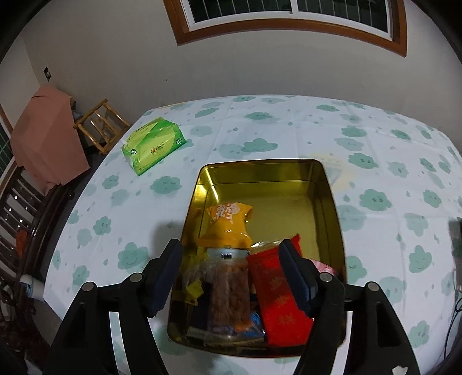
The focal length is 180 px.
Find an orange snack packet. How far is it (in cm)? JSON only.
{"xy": [229, 225], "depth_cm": 21.6}
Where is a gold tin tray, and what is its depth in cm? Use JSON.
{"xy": [332, 208], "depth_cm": 18.6}
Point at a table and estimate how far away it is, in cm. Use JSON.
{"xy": [144, 202], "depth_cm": 30.7}
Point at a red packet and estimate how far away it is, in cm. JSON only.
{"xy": [279, 294], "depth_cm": 14.3}
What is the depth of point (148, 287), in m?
0.067
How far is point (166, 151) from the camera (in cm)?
36.2
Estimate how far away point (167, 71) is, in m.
0.988
